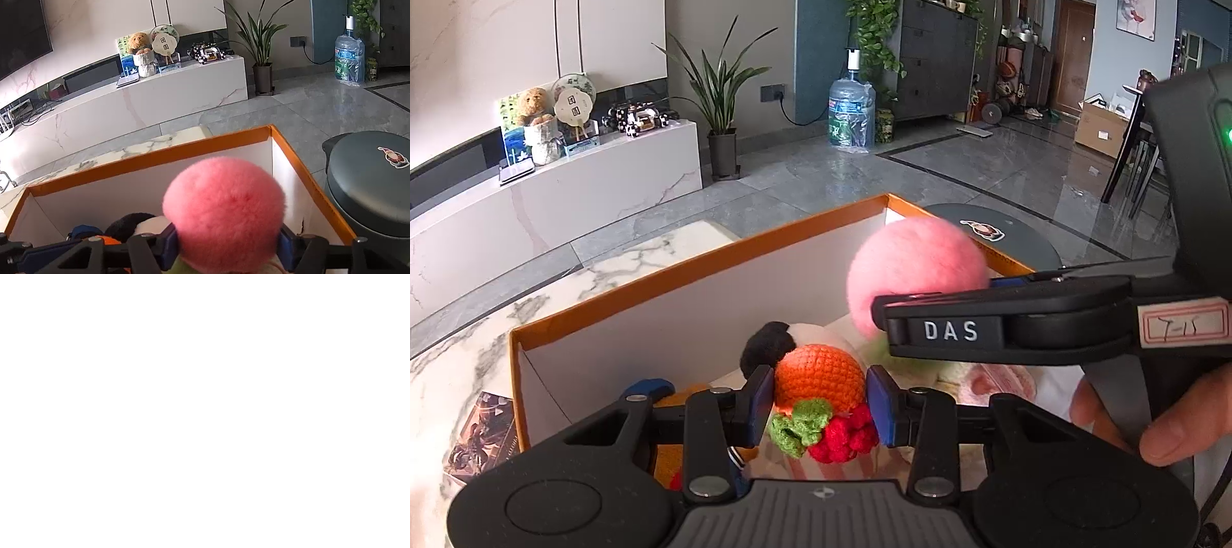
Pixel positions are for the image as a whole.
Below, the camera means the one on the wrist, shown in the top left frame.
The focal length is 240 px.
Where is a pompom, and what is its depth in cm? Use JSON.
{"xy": [223, 211], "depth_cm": 10.2}
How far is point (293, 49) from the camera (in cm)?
177.4
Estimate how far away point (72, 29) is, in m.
1.125
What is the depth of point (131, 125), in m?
1.408
